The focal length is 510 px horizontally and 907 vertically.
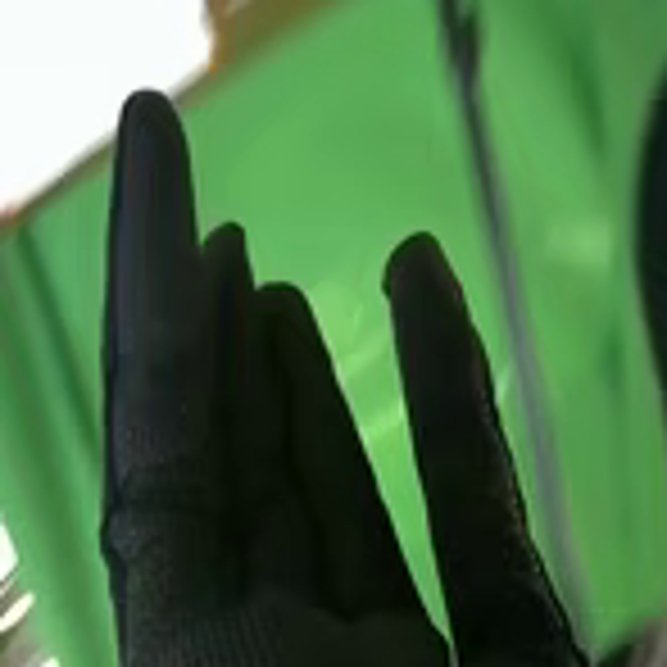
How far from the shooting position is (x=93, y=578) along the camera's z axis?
1.343 meters

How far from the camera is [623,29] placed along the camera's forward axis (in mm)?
1293

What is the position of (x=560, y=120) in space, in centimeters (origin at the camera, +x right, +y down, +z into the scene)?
(59.8, -31.6, 131.3)

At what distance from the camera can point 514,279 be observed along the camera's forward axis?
0.472 meters

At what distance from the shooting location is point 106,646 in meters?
1.376

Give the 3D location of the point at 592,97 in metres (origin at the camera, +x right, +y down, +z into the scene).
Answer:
(0.682, -0.350, 1.307)

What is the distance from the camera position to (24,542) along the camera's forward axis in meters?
1.306

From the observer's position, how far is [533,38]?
1.290m

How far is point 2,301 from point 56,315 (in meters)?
0.116

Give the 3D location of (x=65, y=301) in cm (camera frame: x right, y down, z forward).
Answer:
(-66.0, -4.4, 129.5)

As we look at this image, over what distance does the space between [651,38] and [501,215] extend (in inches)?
45.21

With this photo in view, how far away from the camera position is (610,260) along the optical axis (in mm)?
1366

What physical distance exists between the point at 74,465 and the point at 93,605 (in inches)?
8.49

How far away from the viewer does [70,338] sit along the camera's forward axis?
1304 mm

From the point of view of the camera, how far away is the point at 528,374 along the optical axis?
0.492 meters
